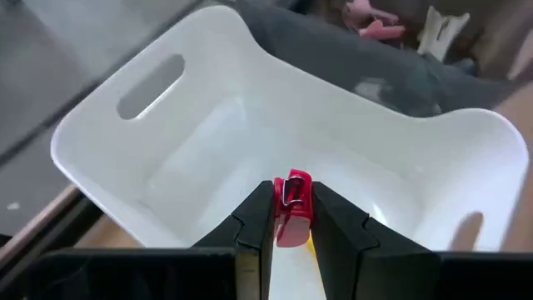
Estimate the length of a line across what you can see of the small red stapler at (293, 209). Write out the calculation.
Real size ~ 3.0 cm
Edge pixels: (292, 169), (294, 247)
Apparent size = sqrt((294 - 292)**2 + (247 - 169)**2) = 78 px
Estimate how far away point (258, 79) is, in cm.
21.4
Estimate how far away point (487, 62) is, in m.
0.22
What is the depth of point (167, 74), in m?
0.19
